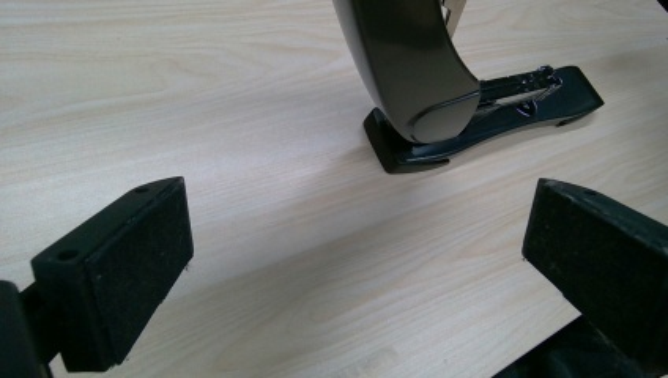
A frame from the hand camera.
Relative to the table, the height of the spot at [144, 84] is 0.000 m.
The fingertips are 0.094 m off the table.
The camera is 0.191 m above the table.
